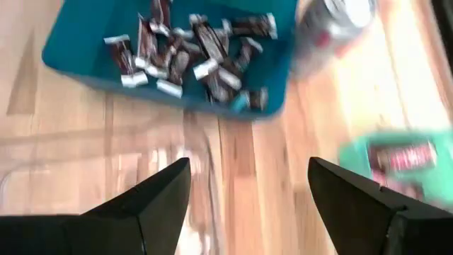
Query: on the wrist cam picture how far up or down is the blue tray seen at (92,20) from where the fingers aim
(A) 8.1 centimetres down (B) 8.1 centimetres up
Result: B
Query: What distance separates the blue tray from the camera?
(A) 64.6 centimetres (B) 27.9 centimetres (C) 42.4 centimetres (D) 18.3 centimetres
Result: B
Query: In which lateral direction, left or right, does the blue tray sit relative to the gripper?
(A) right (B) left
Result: B
